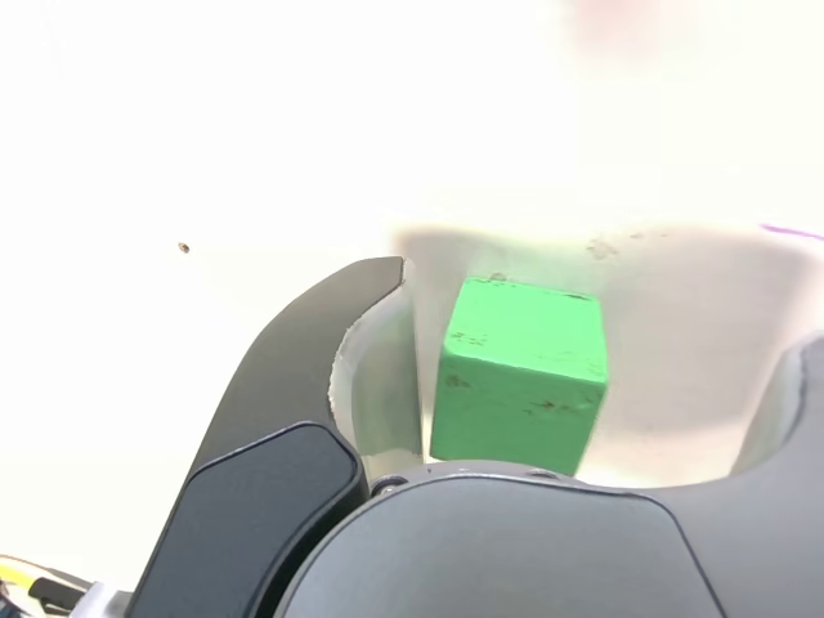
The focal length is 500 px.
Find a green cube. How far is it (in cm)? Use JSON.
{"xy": [522, 372], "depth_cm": 11.7}
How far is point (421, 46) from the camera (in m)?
0.12
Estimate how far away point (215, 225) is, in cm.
17.0
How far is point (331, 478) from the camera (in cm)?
6.6
